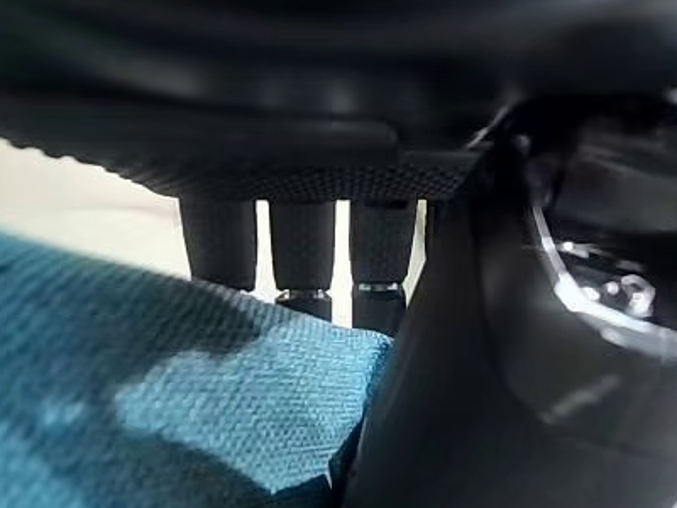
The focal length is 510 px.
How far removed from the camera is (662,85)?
0.060m

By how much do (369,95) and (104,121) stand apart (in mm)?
33

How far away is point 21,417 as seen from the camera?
7.6cm

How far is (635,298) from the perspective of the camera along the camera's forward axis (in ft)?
0.233

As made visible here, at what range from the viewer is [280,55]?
0.056m

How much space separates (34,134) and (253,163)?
0.028 meters

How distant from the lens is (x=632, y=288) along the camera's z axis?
0.236 feet

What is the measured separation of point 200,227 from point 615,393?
0.309 feet

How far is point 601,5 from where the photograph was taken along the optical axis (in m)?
0.050

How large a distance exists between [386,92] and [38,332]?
0.065 meters

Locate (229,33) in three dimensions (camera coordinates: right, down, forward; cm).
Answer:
(-1.1, -2.3, 5.4)

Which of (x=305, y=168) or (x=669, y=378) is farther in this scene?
(x=305, y=168)

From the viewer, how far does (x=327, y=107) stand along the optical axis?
6.4 cm

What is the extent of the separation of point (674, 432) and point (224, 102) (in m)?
0.069

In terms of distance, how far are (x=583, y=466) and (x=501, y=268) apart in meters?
0.028

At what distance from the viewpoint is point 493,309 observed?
6.8cm

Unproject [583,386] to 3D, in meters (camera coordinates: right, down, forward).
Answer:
(0.031, 0.017, 0.064)

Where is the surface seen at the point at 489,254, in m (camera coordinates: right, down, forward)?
(0.021, 0.000, 0.069)

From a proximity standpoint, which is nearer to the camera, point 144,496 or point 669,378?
point 669,378

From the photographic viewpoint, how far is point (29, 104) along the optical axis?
0.206 ft
